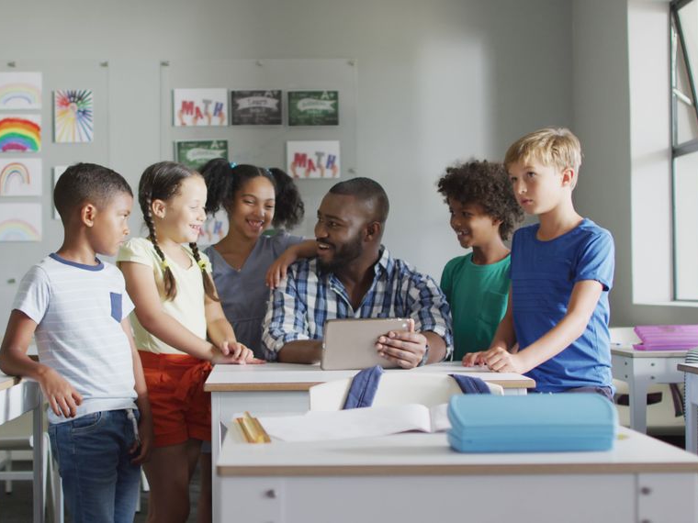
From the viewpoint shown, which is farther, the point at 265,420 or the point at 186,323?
the point at 186,323

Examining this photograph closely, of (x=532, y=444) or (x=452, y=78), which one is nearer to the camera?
(x=532, y=444)

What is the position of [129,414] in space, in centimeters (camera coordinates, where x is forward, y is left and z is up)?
(219, 56, -39)

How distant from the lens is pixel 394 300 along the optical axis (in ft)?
8.82

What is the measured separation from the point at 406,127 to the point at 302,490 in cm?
411

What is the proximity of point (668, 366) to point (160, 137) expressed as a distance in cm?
305

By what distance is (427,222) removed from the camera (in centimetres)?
517

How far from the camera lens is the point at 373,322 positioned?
2301 millimetres

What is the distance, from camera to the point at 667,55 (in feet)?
15.1

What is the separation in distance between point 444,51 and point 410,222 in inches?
40.5

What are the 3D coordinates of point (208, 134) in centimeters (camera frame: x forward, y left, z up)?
(506, 82, 74)

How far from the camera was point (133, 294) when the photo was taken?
2.36 metres

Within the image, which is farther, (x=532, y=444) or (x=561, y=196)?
(x=561, y=196)

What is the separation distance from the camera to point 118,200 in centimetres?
229

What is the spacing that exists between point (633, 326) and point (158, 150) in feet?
9.22

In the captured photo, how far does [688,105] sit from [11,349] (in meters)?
3.68

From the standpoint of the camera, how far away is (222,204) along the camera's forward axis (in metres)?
2.95

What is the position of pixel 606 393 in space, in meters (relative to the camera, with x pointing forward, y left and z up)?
(2.30, -0.66, -0.34)

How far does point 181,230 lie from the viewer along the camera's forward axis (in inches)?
97.1

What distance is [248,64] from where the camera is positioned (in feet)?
16.7

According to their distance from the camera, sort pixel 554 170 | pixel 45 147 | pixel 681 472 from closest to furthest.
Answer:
pixel 681 472 → pixel 554 170 → pixel 45 147

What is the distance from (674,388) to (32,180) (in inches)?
141

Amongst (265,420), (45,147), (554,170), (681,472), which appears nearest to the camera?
(681,472)
